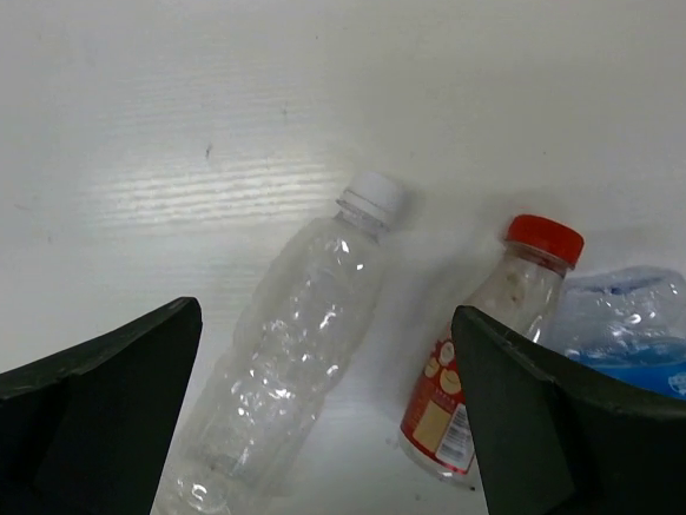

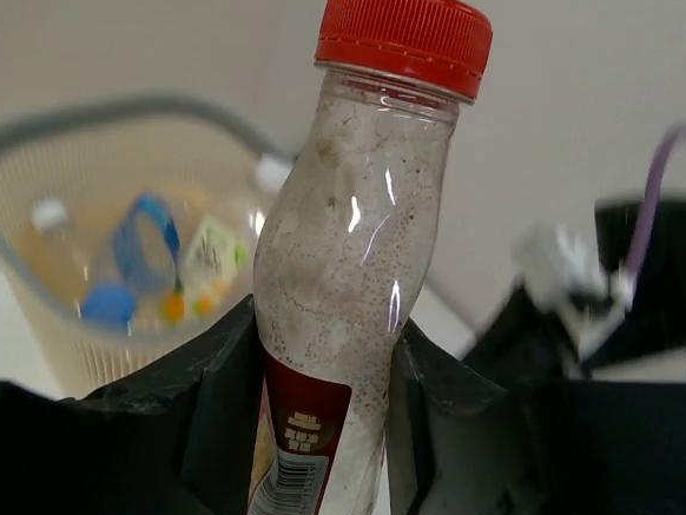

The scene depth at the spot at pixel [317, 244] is 4.1 inches.
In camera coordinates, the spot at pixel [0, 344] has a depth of 21.2 inches.
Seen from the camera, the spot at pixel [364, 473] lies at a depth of 5.0 inches.
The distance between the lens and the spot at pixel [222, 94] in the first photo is 10.5 inches.
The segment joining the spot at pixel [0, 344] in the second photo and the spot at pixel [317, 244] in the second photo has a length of 23.5 inches.
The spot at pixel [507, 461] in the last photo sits 1.7 inches from the camera.
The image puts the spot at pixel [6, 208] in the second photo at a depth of 14.6 inches.
